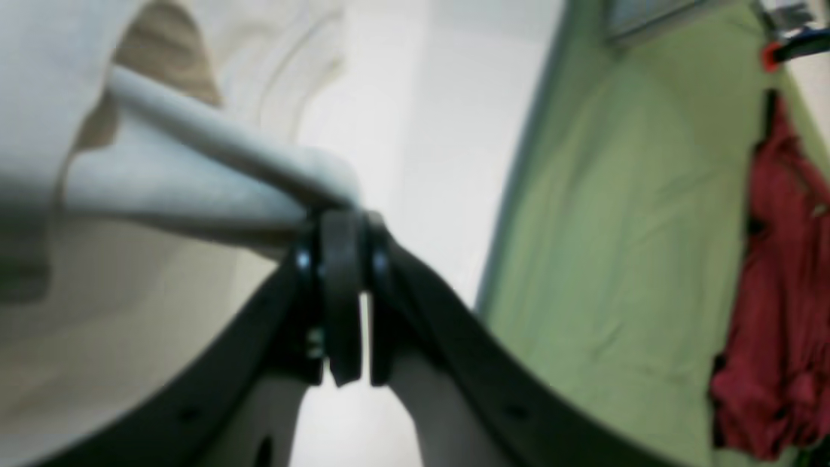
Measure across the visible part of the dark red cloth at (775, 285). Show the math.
Physical size ≈ 46.0 cm
Opposite edges: (775, 95), (775, 459)
Size in the image = 459 - 95 = 364 px
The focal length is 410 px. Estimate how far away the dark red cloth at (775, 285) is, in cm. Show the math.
Depth = focal length × physical size / size in the image = 410 × 46.0 / 364 = 51.8 cm
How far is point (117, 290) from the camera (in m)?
0.178
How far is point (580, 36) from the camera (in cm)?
31.9
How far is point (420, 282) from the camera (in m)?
0.089
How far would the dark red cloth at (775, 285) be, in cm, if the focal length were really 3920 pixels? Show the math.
Depth = focal length × physical size / size in the image = 3920 × 46.0 / 364 = 495.4 cm
